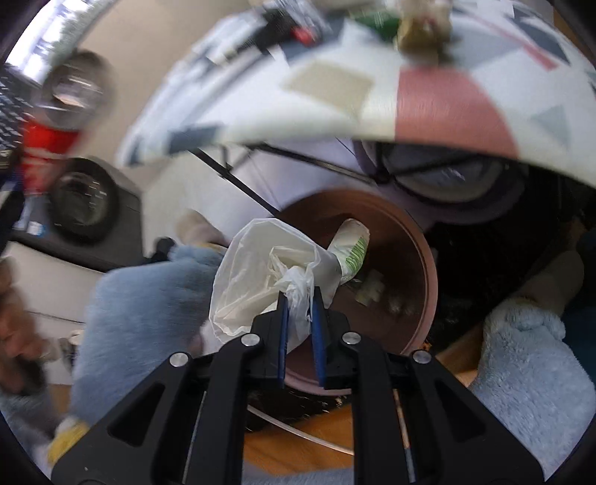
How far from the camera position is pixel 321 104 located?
15.6 centimetres

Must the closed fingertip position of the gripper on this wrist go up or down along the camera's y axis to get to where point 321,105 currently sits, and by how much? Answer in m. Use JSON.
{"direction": "up", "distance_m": 0.139}

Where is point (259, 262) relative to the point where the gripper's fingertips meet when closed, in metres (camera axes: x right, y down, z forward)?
(-0.024, -0.023, 0.002)

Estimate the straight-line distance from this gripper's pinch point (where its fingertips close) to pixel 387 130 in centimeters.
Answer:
12.3

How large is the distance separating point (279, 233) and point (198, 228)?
60.0 centimetres

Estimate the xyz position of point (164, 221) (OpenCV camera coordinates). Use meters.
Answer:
(-0.699, -0.091, 1.054)

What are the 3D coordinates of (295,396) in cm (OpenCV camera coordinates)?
(-0.9, 46.7, 56.8)

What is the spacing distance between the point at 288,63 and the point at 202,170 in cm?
95.7

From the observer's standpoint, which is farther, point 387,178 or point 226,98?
point 387,178

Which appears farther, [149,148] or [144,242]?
[144,242]

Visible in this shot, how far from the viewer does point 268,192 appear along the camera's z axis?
804 millimetres

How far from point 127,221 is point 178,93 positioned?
42.43 inches

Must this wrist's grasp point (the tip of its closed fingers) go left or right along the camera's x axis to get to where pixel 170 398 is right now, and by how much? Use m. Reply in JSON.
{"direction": "left", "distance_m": 0.037}

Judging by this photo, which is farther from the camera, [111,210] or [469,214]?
[111,210]

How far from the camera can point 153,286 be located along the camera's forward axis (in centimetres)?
34.0

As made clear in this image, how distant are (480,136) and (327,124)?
4.32 inches

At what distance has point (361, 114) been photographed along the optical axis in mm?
140

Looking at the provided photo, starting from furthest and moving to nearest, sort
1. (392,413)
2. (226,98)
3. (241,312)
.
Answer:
(226,98)
(241,312)
(392,413)

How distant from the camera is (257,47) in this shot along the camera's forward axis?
238 mm

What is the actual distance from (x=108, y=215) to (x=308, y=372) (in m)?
1.204

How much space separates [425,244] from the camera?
9.27 inches

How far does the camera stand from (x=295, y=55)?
0.651 feet

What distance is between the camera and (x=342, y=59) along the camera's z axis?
0.542ft

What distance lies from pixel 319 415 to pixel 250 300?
0.628 metres

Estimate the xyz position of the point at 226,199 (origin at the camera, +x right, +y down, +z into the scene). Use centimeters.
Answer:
(-29.1, -16.1, 88.4)

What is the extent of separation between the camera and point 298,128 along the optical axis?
0.164m

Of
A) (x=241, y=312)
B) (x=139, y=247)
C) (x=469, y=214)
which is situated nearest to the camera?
(x=241, y=312)
